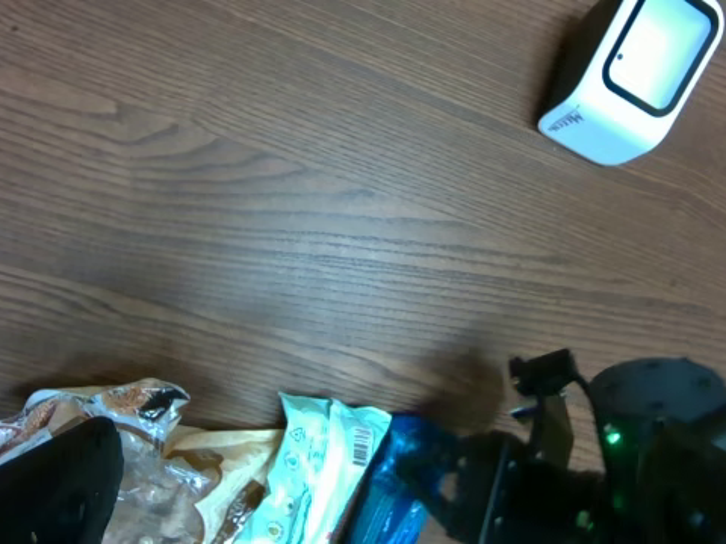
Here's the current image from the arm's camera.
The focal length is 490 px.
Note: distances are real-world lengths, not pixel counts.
Pixel (x=380, y=283) and pixel (x=147, y=250) are 16.7 centimetres apart.
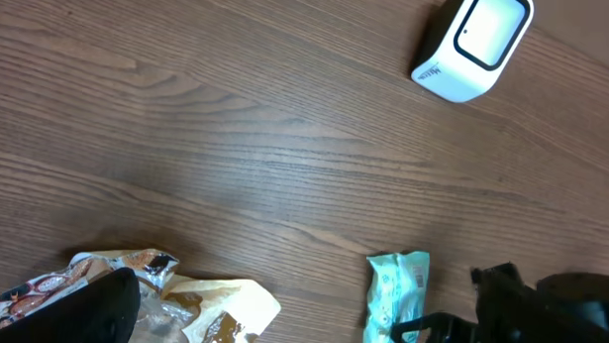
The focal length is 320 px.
Pixel (x=368, y=245) and pixel (x=47, y=187) are 35.0 centimetres apart.
